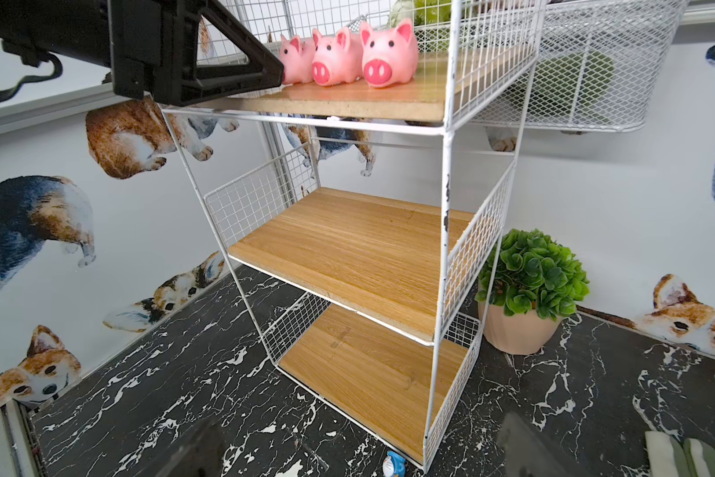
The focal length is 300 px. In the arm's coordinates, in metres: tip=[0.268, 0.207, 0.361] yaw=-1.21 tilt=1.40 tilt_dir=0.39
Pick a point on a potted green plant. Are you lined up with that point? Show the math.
Potted green plant: pixel (530, 279)
Spot straight below the gripper: below the image
Offset right in the image ≈ 0.194 m
Offset up in the image ≈ 0.258 m
Image right, in the arm's axes = (cos(yaw), sin(yaw)) = (cos(-1.21), sin(-1.21)) = (0.353, -0.936)
Image up, in the arm's axes = (-sin(yaw), cos(yaw)) = (0.936, 0.353)
Move = offset right * image right + offset up * image up = 0.194 * (0.353, -0.936) + 0.258 * (0.936, 0.353) = (0.310, -0.091) m
Goal = tip + move = (0.268, 0.207) + (0.310, -0.091) = (0.578, 0.116) m
Distance to move = sqrt(0.310^2 + (-0.091)^2) = 0.323 m
Lined up (within 0.02 m)? 0.323 >= 0.02, so no
